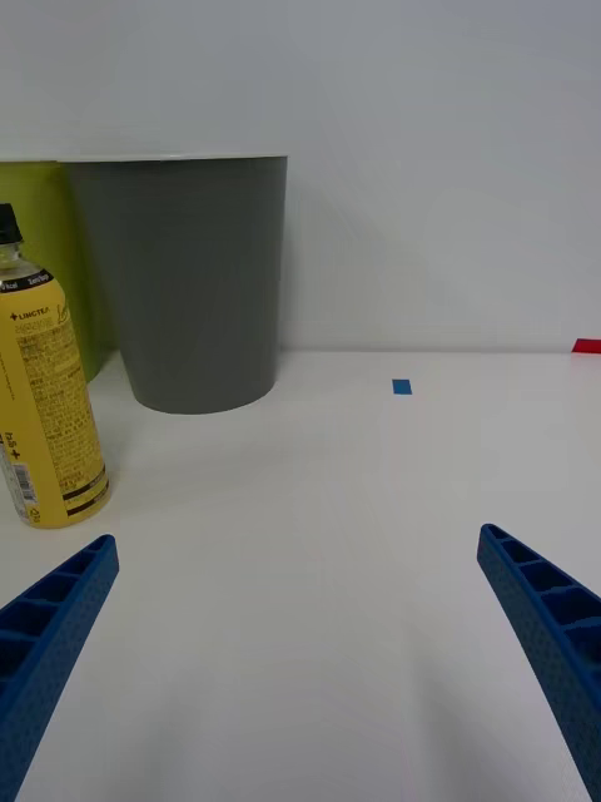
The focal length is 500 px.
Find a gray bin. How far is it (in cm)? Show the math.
Pixel: (188, 282)
Endpoints: (175, 160), (182, 413)
Span in pixels = √((182 − 175)² + (413 − 160)²) = 253 px
True span ≈ 22.7 cm
Depth = focal length × true span / span in pixels = 500 × 22.7 / 253 = 44.9 cm
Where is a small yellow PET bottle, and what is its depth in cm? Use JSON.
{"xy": [44, 407], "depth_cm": 29.8}
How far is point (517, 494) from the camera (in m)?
0.368
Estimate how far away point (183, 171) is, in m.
0.370
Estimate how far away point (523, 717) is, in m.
0.220
